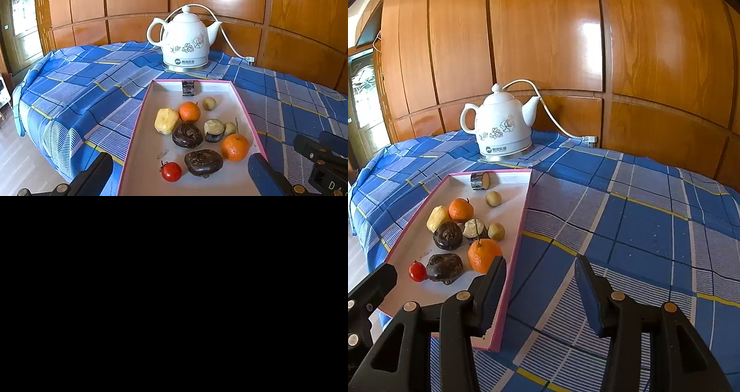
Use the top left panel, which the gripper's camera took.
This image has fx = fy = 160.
The small red tomato seen at (x=171, y=171) is approximately 2.9cm in width.
From the viewpoint of this photo, the small red tomato seen at (x=171, y=171) is 18.8cm away.
